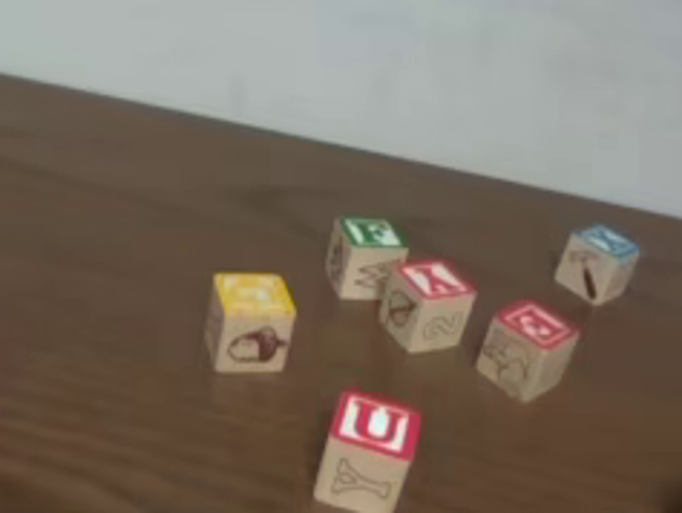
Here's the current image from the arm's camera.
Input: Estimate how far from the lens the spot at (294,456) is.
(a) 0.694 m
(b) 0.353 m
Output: (b)
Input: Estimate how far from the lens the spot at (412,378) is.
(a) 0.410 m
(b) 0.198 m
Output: (a)
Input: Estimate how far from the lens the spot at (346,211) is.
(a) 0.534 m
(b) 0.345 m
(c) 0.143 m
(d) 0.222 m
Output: (a)
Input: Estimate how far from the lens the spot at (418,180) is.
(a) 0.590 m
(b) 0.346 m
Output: (a)
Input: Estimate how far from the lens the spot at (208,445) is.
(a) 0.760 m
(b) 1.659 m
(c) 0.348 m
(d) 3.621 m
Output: (c)
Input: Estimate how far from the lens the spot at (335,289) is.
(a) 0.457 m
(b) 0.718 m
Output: (a)
